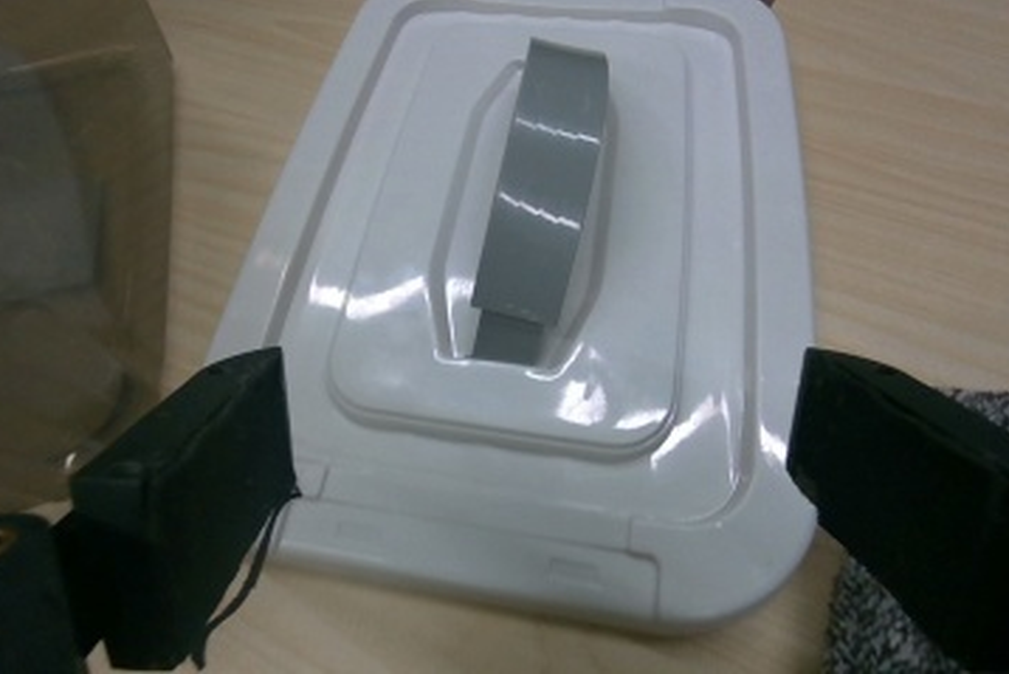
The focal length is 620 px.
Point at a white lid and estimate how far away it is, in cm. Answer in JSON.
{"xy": [539, 280], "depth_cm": 16.4}
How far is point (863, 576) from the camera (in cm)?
13.5
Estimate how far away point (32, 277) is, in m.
0.207
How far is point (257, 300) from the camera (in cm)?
19.1
